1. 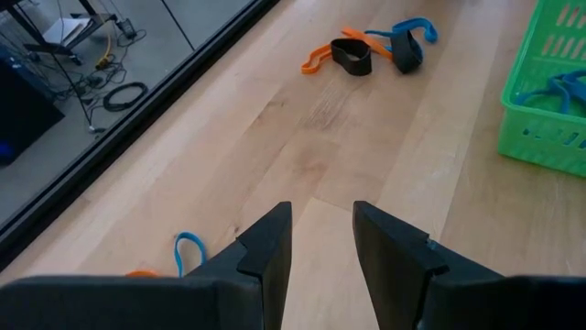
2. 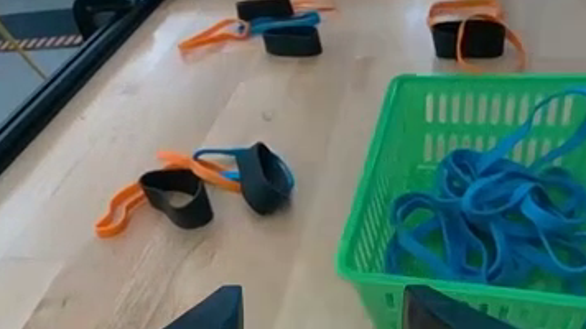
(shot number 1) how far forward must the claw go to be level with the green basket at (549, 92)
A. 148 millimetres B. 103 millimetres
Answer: A
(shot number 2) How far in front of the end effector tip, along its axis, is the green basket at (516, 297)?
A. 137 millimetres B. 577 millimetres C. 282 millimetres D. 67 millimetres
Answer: D
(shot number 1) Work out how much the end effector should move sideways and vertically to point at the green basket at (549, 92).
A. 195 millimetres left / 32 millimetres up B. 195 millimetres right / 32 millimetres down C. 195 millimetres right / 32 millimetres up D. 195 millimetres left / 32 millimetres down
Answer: C
